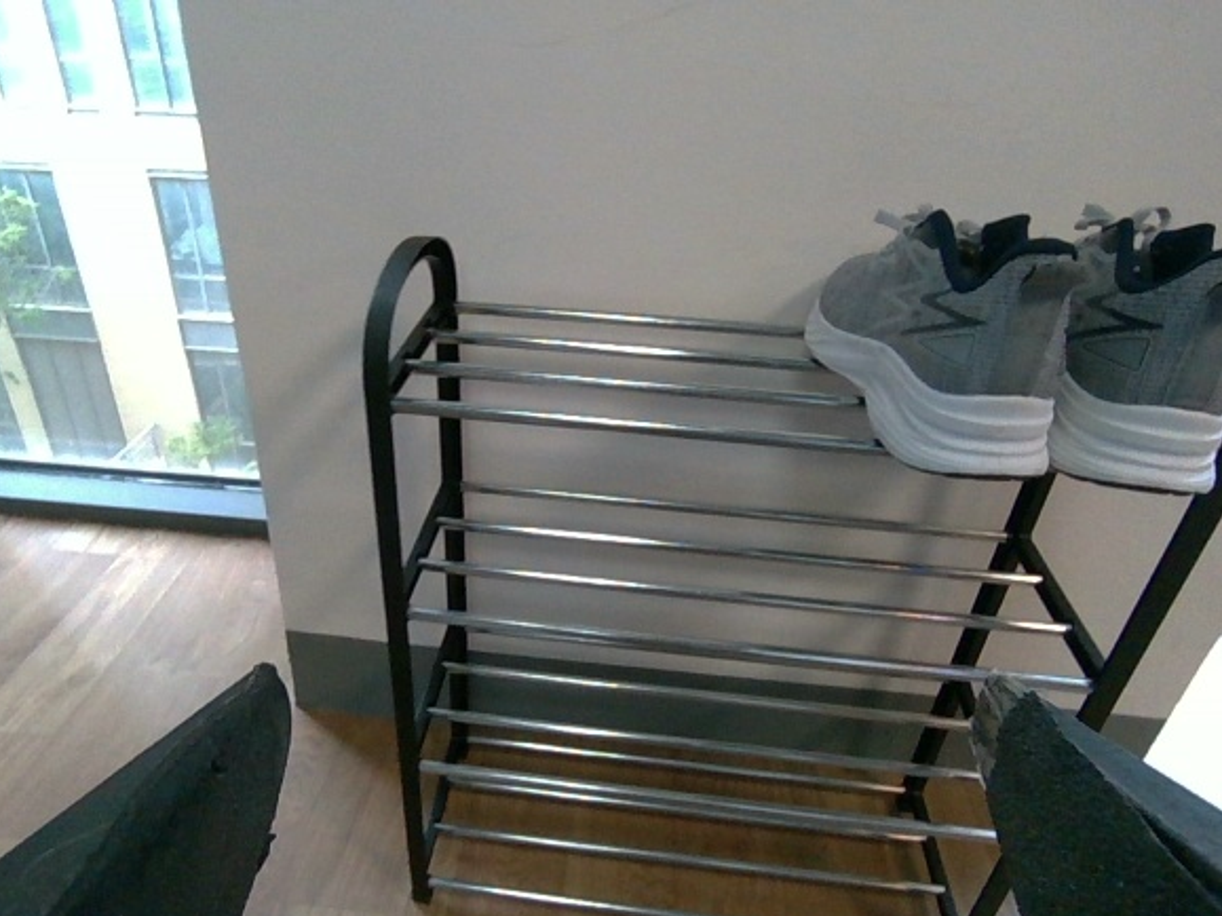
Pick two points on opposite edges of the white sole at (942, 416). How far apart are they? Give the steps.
Real size ≈ 12.1 cm
Opposite edges: (836, 372), (1047, 460)
Size in pixels = √((1047 - 836)² + (460 - 372)²) = 229 px
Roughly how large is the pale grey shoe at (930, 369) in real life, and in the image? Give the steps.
Real size ≈ 12.4 cm
Opposite edges: (915, 466), (953, 224)
Size in pixels = √((953 - 915)² + (466 - 224)²) = 245 px
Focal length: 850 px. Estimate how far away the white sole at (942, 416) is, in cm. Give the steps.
Depth = focal length × real size / size in pixels = 850 × 12.1 / 229 = 44.9 cm
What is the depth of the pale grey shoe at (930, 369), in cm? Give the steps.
Depth = focal length × real size / size in pixels = 850 × 12.4 / 245 = 43.0 cm
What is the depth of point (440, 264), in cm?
54.9
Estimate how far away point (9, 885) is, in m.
0.07
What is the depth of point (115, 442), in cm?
133.1
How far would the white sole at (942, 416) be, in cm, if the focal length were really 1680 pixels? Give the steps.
Depth = focal length × real size / size in pixels = 1680 × 12.1 / 229 = 88.8 cm
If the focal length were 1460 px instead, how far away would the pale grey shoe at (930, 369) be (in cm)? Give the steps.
Depth = focal length × real size / size in pixels = 1460 × 12.4 / 245 = 73.9 cm
